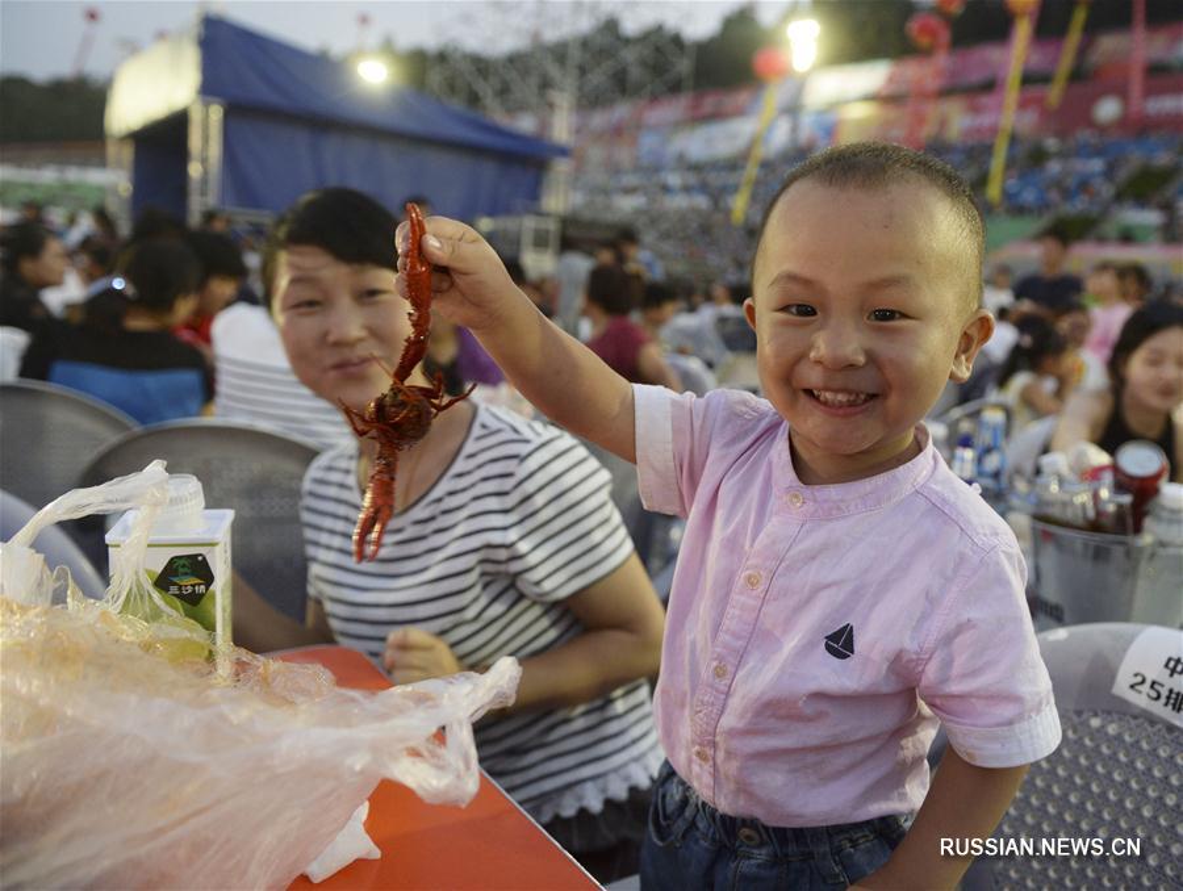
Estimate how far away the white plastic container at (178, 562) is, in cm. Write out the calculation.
Edges: (172, 474), (225, 650)
Actual size: about 20.1 cm
Size in pixels = sqrt((225 - 172)^2 + (650 - 474)^2) = 184 px
Focal length: about 840 px
Distance = focal length * actual size / size in pixels = 840 * 20.1 / 184 = 91.8 cm
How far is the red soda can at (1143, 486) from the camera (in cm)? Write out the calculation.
Edges: (1139, 440), (1139, 532)
Actual size: about 19.1 cm
Size in pixels = 532 - 440 = 92 px
Distance = focal length * actual size / size in pixels = 840 * 19.1 / 92 = 174.4 cm
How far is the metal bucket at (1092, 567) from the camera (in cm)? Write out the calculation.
Edges: (1030, 574), (1139, 574)
Actual size: about 21.4 cm
Size in pixels = 1139 - 1030 = 109 px
Distance = focal length * actual size / size in pixels = 840 * 21.4 / 109 = 164.9 cm
